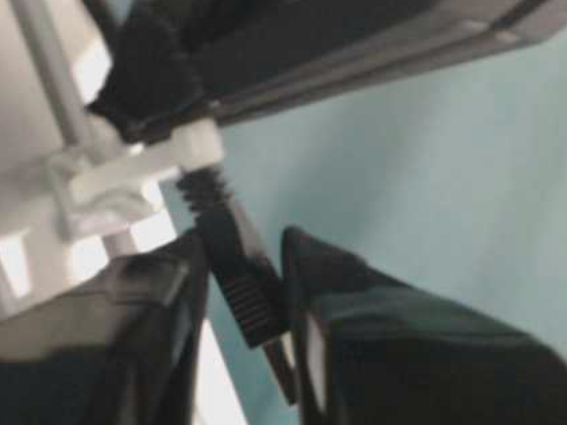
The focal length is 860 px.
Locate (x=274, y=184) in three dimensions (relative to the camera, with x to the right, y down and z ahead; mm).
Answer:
(-2, -8, 244)

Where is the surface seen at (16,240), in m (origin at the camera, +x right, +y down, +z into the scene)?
(-0.052, 0.005, 0.165)

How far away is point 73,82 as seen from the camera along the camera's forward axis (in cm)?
18.1

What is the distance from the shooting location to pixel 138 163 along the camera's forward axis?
0.151 metres

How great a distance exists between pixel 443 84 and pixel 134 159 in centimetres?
17.3

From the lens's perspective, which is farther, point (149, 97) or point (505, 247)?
point (505, 247)

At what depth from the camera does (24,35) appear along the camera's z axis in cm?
18.0

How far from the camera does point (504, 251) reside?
0.987ft

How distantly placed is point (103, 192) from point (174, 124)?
0.030 metres

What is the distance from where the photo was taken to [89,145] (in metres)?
0.167

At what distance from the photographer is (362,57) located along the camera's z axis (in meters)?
0.109

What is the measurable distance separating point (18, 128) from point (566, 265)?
0.727 feet

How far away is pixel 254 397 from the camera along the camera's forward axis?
0.226 meters

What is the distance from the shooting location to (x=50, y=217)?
6.69 inches

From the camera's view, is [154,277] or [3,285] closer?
[154,277]

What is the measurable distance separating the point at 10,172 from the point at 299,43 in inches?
3.25

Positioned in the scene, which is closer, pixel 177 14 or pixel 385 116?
pixel 177 14
